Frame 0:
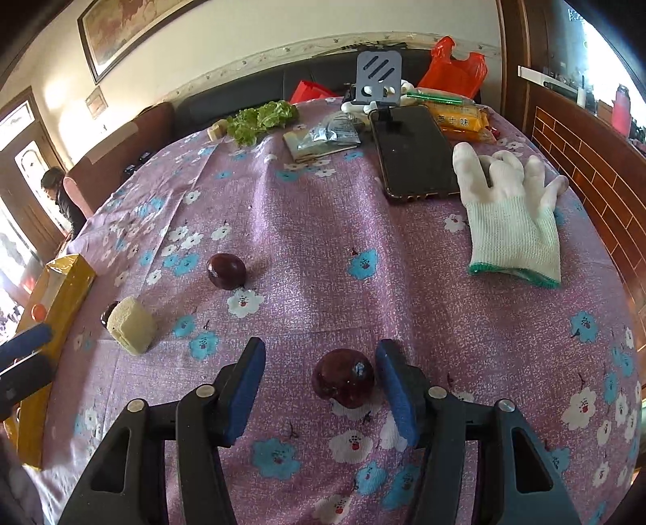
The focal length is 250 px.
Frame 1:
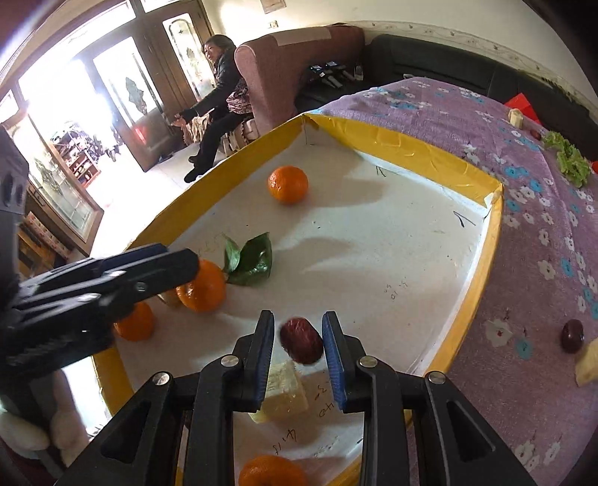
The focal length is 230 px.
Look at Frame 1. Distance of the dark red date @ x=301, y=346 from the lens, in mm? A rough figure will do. 101 millimetres
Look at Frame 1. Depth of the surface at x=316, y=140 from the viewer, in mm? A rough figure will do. 238 millimetres
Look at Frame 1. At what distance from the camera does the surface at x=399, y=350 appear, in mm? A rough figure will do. 119 millimetres
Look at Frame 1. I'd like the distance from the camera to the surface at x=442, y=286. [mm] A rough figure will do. 133 millimetres
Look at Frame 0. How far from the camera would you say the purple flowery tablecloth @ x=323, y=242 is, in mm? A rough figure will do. 175 millimetres
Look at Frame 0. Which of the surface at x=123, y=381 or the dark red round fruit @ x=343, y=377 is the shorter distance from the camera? The dark red round fruit @ x=343, y=377
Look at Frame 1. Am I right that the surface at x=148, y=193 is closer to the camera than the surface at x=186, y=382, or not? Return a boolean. False
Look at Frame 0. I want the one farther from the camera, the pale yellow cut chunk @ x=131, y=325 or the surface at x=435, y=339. The pale yellow cut chunk @ x=131, y=325
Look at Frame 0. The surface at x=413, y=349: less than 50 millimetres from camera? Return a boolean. False
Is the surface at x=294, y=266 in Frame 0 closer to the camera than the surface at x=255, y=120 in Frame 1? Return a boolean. True
